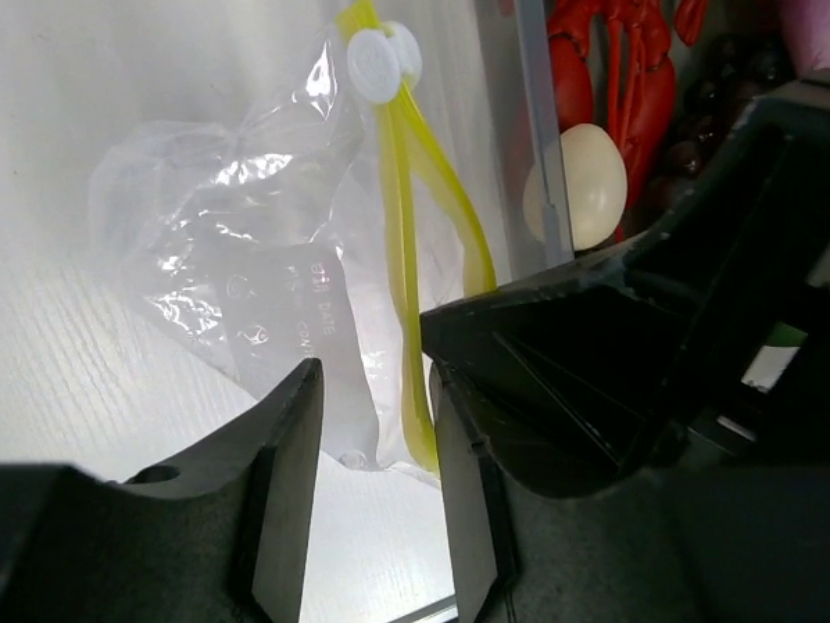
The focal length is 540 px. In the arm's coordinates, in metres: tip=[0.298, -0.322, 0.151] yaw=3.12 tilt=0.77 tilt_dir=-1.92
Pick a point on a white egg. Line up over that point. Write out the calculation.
White egg: pixel (590, 156)
Spot straight below the gripper: (307, 309)
Gap right in the image ≈ 0.124 m
Gap up in the image ≈ 0.076 m
Image right, in the arm's axes = (cos(yaw), sin(yaw)) = (cos(3.12), sin(3.12)) = (-1.000, 0.022)
Image up, in the arm's axes = (-sin(yaw), cos(yaw)) = (-0.022, -1.000)
Move = gap right × image right + gap up × image up = 0.124 × (-1.000, 0.022) + 0.076 × (-0.022, -1.000) = (-0.126, -0.073) m
Goal = tip + move = (0.298, -0.322) + (-0.126, -0.073) = (0.172, -0.395) m
Distance to move = √((-0.126)² + (-0.073)²) = 0.146 m
Lined up before the move (within 0.02 m)? 0.146 ≥ 0.02, so no
